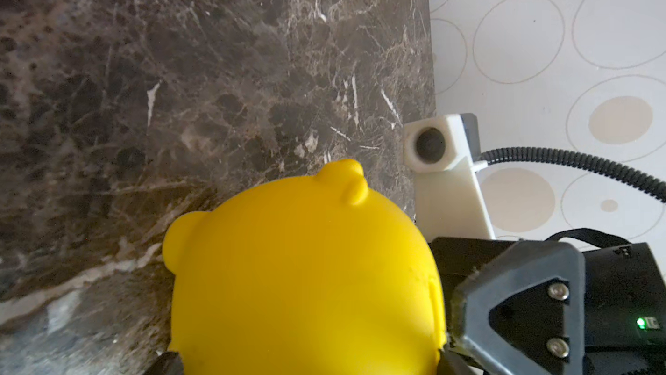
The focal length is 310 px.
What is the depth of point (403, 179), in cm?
36.1
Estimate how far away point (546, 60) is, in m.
0.419
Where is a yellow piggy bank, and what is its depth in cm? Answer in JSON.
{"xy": [309, 313], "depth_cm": 8.6}
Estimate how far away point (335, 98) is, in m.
0.239
